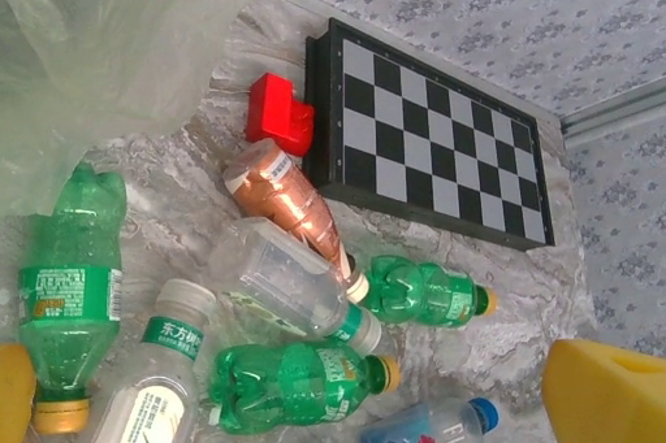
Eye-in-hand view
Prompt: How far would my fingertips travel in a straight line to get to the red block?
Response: That's about 37.9 cm.

